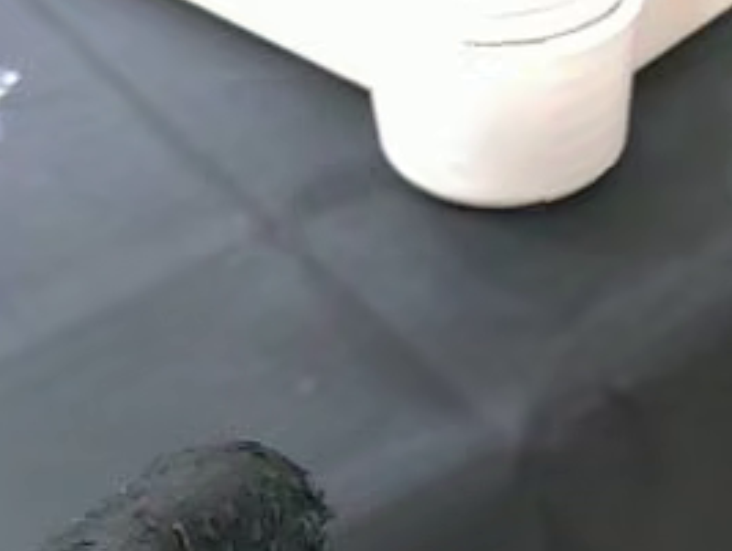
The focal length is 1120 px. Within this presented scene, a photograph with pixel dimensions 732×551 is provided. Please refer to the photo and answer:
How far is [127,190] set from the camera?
256 mm

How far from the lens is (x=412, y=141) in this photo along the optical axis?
241 mm

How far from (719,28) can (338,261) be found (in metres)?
0.12

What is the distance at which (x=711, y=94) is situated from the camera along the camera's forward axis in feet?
0.86

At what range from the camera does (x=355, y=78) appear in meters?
0.27

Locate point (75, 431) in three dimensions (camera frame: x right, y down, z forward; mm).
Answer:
(-50, 28, 207)

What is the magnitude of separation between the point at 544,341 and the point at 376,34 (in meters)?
0.07

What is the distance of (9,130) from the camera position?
275mm

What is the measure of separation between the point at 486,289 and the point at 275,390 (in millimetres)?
47

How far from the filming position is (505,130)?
228 millimetres

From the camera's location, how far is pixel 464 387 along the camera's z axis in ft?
0.68

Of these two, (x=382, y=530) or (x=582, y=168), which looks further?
(x=582, y=168)

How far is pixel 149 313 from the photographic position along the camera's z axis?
0.23 metres

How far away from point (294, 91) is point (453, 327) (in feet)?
0.29

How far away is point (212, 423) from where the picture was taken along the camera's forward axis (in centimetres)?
20.6

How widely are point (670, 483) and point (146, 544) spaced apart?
6.45 inches

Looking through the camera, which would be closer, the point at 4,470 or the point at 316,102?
the point at 4,470

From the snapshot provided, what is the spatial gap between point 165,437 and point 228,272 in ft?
0.14

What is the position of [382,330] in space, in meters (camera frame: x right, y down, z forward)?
(0.004, 0.011, 0.219)

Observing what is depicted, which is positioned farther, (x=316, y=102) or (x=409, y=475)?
(x=316, y=102)

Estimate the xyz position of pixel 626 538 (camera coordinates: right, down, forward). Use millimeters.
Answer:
(53, 54, 220)
